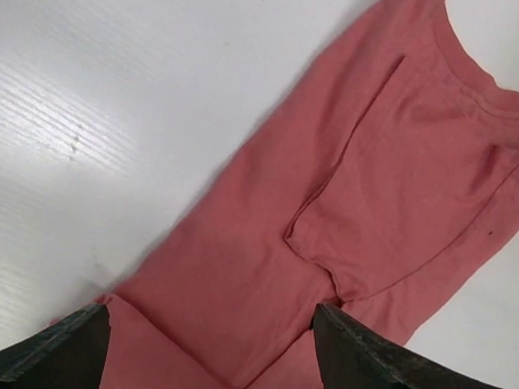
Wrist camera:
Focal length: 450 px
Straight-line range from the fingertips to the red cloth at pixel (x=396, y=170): 0.30 meters.
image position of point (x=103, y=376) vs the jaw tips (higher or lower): Lower.
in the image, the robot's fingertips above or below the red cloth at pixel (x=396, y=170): Below.
